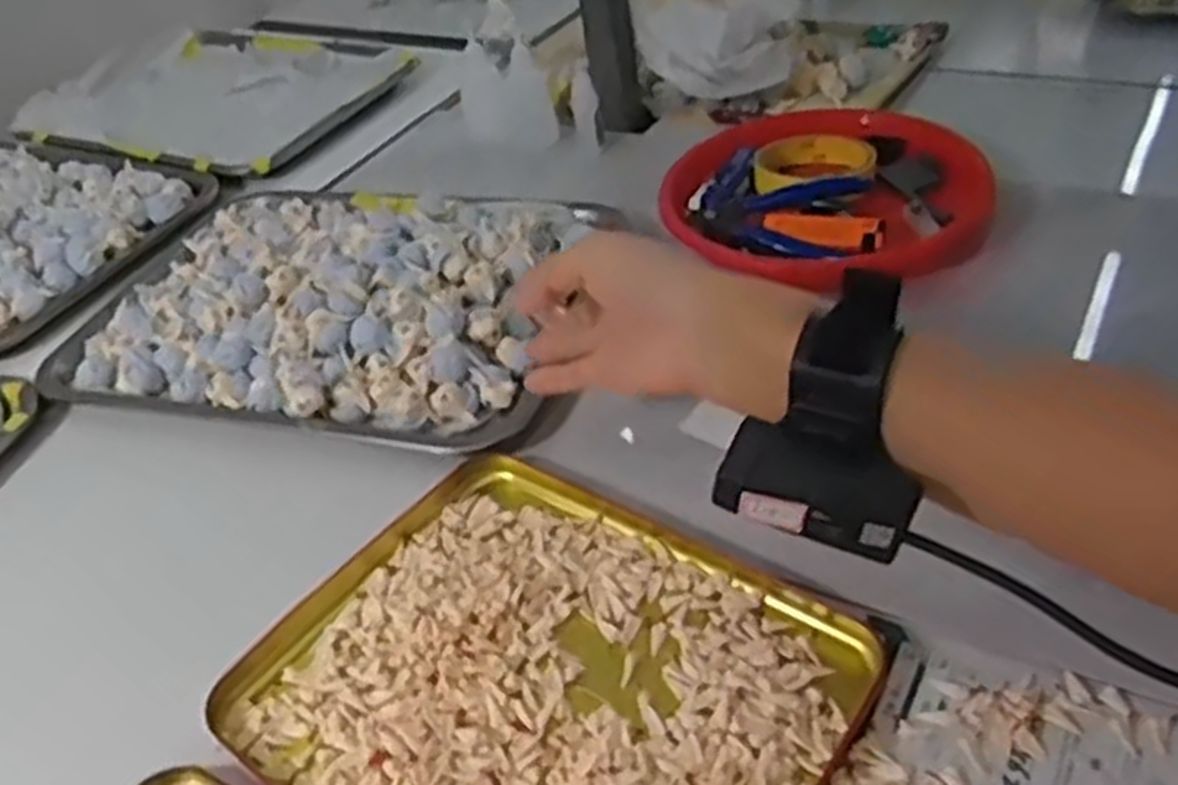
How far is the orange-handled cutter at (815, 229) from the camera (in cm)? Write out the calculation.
Opposite edges: (763, 227), (883, 230)
Physical span parallel to the image plane ~ 7.9 cm
Span in pixels = sqrt((883 - 763)**2 + (230 - 227)**2) = 120 px
Focal length ~ 990 px
Distance from the camera = focal length * physical span / span in pixels = 990 * 7.9 / 120 = 65.2 cm
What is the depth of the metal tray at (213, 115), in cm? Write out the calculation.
Opposite edges: (12, 130), (415, 60)
Physical span parallel to the image plane ~ 40.9 cm
Span in pixels = sqrt((415 - 12)**2 + (130 - 60)**2) = 409 px
Distance from the camera = focal length * physical span / span in pixels = 990 * 40.9 / 409 = 99.0 cm
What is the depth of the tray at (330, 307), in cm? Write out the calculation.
Opposite edges: (37, 380), (540, 403)
Physical span parallel to the image plane ~ 34.0 cm
Span in pixels = sqrt((540 - 37)**2 + (403 - 380)**2) = 504 px
Distance from the camera = focal length * physical span / span in pixels = 990 * 34.0 / 504 = 66.8 cm
